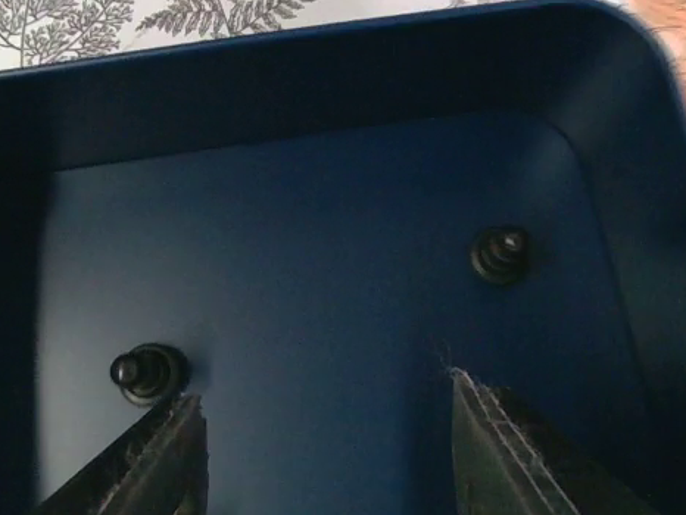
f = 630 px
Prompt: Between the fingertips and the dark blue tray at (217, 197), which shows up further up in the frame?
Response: the dark blue tray at (217, 197)

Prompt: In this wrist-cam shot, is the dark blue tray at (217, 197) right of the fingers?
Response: no

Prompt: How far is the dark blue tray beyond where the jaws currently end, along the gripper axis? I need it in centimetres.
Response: 8.8

